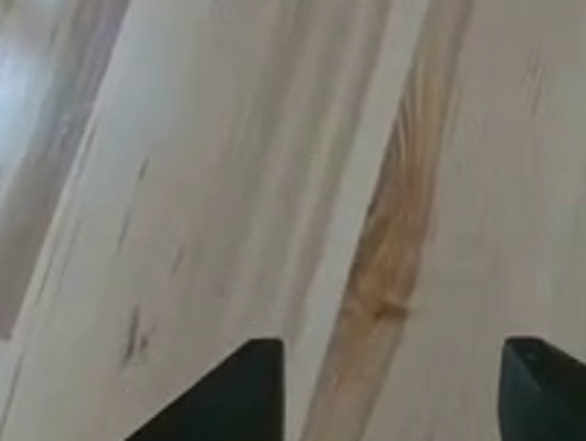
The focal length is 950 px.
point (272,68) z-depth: 23.3 cm
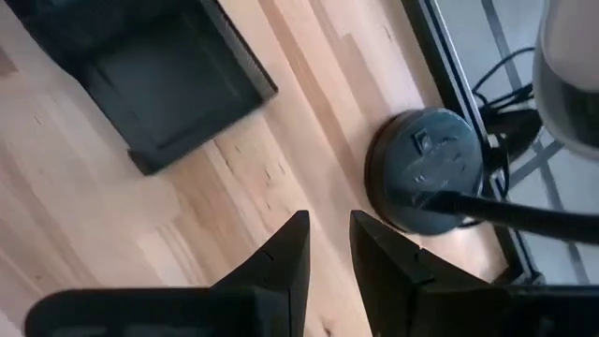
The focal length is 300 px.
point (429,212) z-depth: 29.0 cm
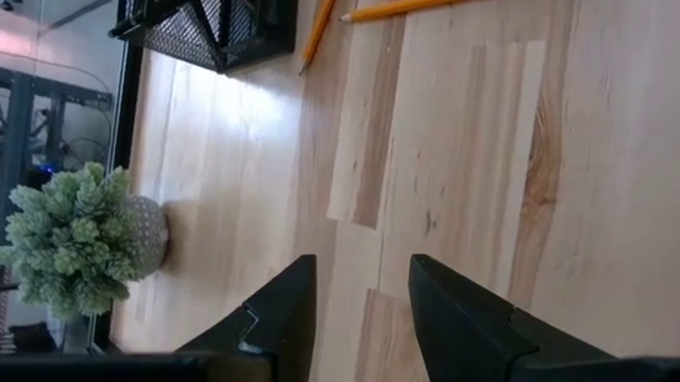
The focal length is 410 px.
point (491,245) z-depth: 21.1 cm
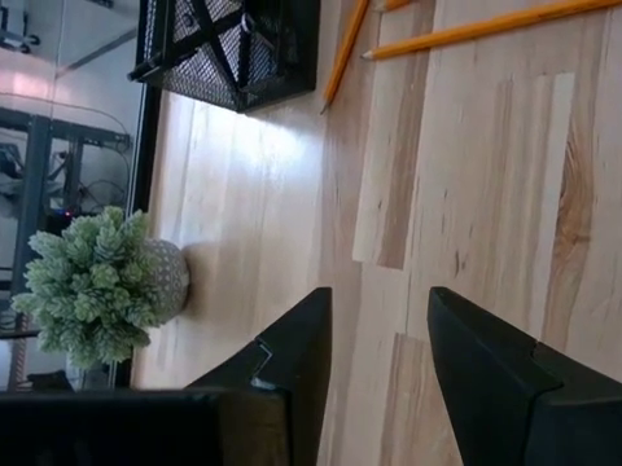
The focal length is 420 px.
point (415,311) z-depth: 24.7 cm
